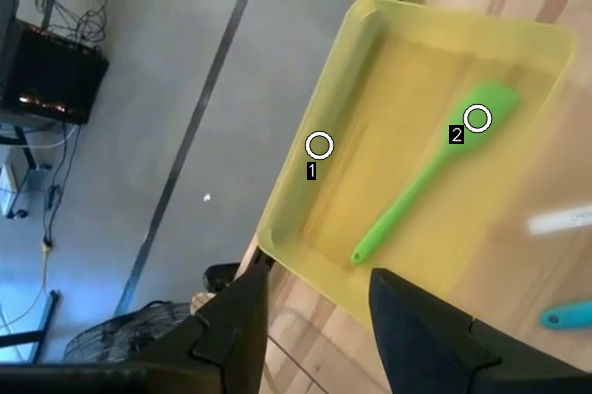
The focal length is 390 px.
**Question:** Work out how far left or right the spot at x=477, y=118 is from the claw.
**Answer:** right 15.6cm

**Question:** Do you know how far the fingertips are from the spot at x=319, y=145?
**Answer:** about 32.0cm

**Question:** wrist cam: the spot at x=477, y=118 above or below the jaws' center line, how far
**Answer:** up 2.4cm

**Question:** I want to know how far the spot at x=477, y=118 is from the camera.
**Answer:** about 33.6cm

